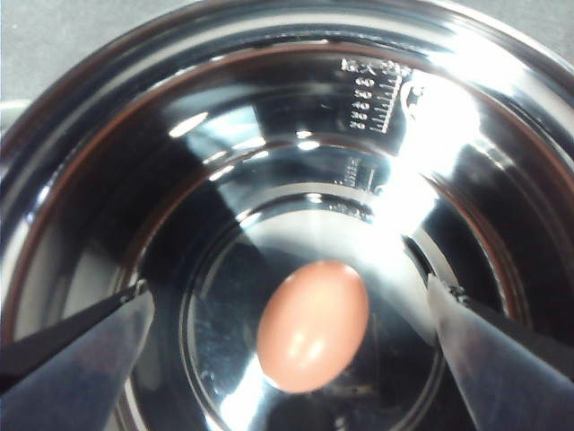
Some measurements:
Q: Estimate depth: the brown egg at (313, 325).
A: Approximately 16.2 centimeters
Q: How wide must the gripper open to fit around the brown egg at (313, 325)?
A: Approximately 4.4 centimeters
